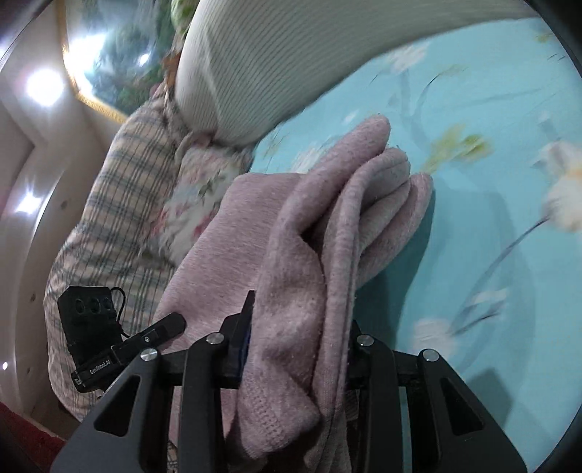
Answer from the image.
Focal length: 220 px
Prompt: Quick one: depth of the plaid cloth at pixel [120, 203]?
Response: Its depth is about 496 mm.

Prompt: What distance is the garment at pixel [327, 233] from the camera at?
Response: It's roughly 91 mm from the lens.

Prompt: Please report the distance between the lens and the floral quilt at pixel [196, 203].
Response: It's about 579 mm away.

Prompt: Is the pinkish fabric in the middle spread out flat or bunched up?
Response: It is bunched up in loose folds.

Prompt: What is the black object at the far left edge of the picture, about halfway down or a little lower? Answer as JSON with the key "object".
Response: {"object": "camera"}

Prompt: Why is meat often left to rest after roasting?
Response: So it keeps its juices

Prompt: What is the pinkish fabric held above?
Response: A blue floral bedspread

